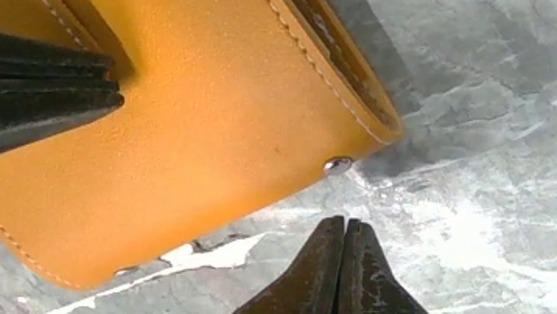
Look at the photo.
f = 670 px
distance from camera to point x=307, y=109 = 13.6 cm
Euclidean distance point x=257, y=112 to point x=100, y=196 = 4.9 cm
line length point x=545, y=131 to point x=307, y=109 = 5.2 cm
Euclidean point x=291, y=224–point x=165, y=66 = 5.6 cm
